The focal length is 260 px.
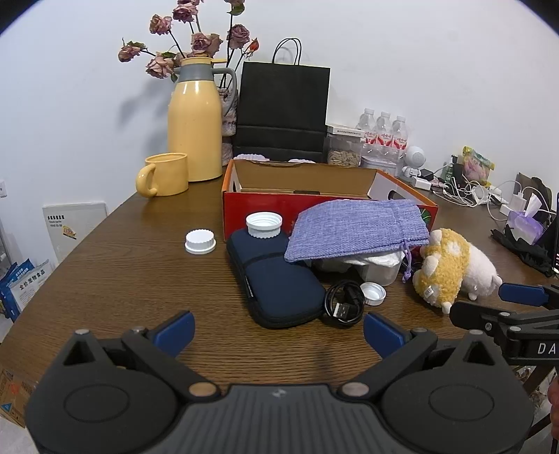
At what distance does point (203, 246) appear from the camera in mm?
318

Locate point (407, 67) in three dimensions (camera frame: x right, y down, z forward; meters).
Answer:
(0.450, -0.654, 0.664)

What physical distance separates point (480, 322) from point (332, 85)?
0.83 meters

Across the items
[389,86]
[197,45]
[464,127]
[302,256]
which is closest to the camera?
[302,256]

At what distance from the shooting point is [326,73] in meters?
0.60

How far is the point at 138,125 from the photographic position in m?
0.74

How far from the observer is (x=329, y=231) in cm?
26.1

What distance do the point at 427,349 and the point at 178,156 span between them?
587mm

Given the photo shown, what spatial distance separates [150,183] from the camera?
48.1 cm

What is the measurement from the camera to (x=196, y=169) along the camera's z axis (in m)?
0.57

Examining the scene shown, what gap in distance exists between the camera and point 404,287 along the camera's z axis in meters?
0.29

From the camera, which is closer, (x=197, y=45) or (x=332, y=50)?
(x=197, y=45)

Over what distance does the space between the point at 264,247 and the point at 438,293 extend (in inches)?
7.69

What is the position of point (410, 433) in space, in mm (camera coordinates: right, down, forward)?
(28, 39, 40)

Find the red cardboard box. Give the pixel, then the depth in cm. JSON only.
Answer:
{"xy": [272, 205], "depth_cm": 32.2}

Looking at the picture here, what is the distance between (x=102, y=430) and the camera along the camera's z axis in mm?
36

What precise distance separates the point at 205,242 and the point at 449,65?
1.07 meters

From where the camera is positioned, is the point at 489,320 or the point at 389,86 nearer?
the point at 489,320
